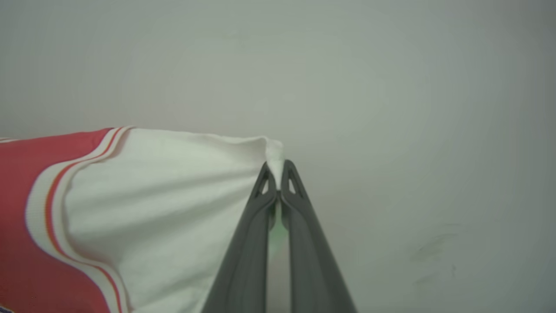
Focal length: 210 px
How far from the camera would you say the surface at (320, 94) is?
roughly 24.4 centimetres
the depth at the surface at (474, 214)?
roughly 32.6 centimetres
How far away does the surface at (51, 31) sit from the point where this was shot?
roughly 20.6 centimetres
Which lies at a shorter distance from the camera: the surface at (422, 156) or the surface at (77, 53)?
the surface at (77, 53)
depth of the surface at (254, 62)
roughly 22.8 centimetres
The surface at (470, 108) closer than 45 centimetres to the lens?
yes
